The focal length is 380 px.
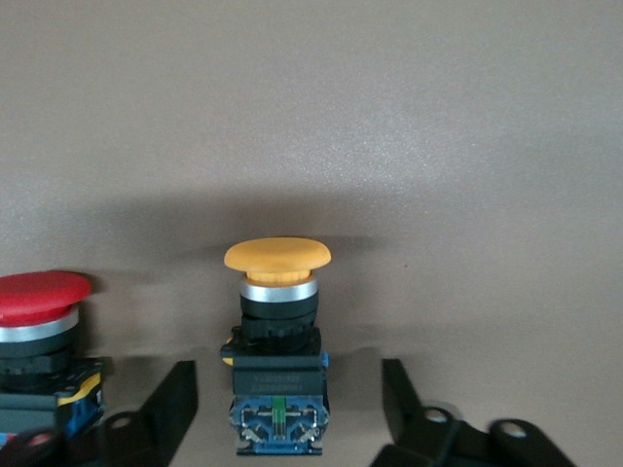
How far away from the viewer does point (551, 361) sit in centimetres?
16.6

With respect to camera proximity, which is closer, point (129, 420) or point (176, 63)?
point (129, 420)

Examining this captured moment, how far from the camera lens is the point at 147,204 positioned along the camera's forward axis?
157 millimetres

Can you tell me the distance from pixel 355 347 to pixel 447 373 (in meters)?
0.042

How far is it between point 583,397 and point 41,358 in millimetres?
226

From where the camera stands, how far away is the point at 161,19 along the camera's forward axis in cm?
14.9

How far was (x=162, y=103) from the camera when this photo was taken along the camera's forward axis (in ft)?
0.501

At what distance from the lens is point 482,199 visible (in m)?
0.158

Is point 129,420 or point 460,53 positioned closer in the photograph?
point 129,420

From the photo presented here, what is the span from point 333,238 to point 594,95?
0.404 feet

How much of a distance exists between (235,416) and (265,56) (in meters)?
0.140

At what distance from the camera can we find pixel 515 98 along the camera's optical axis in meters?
0.154

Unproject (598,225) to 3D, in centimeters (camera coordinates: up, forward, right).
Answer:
(0.4, 16.0, 12.2)

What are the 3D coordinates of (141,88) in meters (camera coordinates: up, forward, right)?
(0.060, 0.152, -0.070)

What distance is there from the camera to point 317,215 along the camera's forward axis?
158 millimetres

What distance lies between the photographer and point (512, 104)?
155 mm

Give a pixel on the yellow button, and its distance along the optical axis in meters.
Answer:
(277, 345), 0.140 meters

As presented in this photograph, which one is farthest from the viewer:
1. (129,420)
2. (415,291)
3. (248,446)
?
(415,291)
